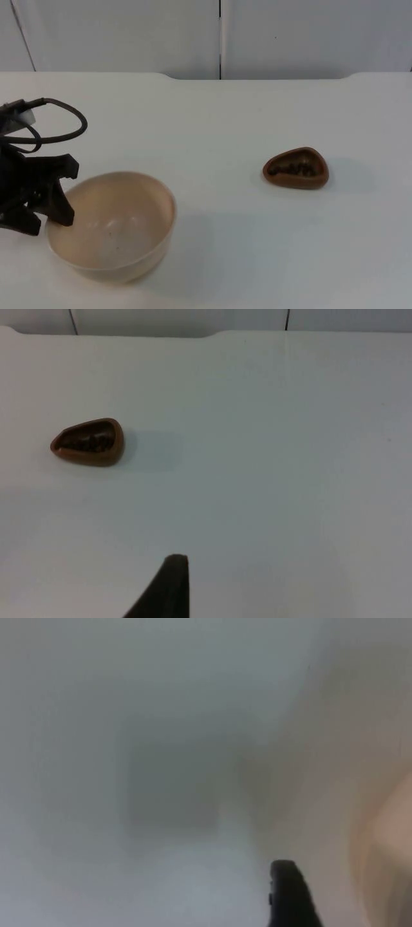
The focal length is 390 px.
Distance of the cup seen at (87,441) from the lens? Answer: 515 mm
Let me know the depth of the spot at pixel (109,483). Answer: 496 mm
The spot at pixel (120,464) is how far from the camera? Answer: 517 mm
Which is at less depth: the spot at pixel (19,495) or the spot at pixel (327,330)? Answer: The spot at pixel (19,495)
